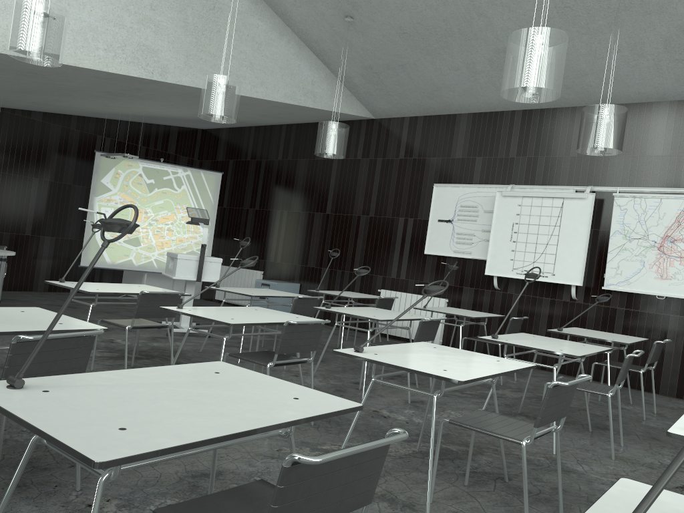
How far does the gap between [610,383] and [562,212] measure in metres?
2.04

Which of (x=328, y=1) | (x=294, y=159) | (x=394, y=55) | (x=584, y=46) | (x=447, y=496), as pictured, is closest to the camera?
(x=447, y=496)

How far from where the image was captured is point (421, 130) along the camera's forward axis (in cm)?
855

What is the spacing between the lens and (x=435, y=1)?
625 centimetres

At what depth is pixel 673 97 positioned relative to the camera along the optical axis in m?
6.57

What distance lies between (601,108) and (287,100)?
3.95 meters

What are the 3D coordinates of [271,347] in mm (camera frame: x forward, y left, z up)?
(6681, 795, -1021)

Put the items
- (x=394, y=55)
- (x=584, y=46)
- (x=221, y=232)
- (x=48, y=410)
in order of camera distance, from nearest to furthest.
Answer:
(x=48, y=410), (x=584, y=46), (x=394, y=55), (x=221, y=232)

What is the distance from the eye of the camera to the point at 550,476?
339 cm

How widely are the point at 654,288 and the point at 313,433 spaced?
15.1 ft

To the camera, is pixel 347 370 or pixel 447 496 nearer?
pixel 447 496

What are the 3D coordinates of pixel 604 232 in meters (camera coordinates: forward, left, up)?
(6.90, -3.06, 0.28)

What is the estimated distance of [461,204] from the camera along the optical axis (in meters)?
8.00

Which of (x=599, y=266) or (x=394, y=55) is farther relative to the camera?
(x=394, y=55)

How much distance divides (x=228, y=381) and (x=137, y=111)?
7.72 m

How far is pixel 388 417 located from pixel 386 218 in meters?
4.81

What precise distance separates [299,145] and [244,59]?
10.1ft

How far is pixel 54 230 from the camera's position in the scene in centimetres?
939

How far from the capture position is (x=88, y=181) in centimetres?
976

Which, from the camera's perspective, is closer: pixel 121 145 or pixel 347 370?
pixel 347 370

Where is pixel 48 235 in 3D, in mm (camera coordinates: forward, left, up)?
(9319, 4618, 331)

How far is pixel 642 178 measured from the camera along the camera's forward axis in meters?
6.72

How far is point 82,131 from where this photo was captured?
9.61 m
